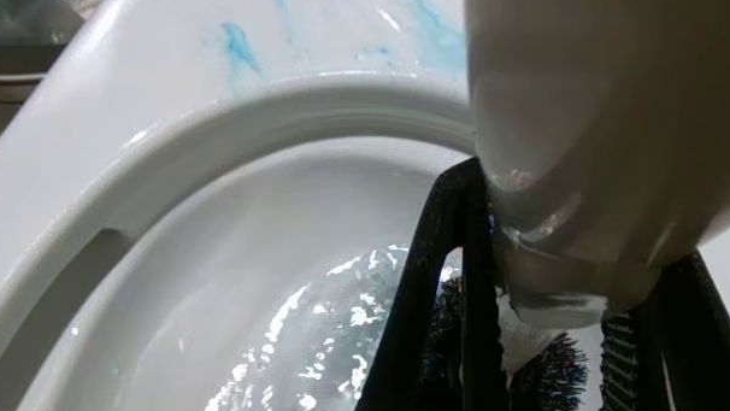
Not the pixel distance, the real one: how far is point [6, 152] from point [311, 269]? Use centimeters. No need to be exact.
17
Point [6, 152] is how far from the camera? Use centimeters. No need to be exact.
35
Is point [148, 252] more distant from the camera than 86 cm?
No
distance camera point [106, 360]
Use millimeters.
412
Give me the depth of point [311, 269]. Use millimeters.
461
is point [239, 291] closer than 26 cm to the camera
No
